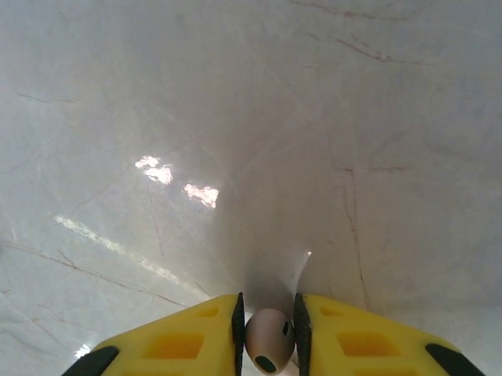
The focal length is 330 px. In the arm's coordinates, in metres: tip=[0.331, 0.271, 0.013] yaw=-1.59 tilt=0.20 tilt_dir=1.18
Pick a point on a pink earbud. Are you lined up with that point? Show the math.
Pink earbud: at (271, 342)
Going straight down, the gripper lands at: (269, 311)
Gap right in the picture ≈ 0.002 m
Gap up in the picture ≈ -0.001 m
Picture right, in the arm's axes = (cos(yaw), sin(yaw)) = (cos(-1.59), sin(-1.59)) = (-0.019, -1.000)
Picture up, in the arm's axes = (-sin(yaw), cos(yaw)) = (1.000, -0.019)
Move = gap right × picture right + gap up × picture up = 0.002 × (-0.019, -1.000) + (-0.001) × (1.000, -0.019) = (-0.001, -0.002) m
Goal = tip + move = (0.331, 0.271) + (-0.001, -0.002) = (0.330, 0.269) m
Distance to move = √((-0.001)² + (-0.002)²) = 0.002 m
Lined up (within 0.02 m)? 0.002 < 0.02, so yes
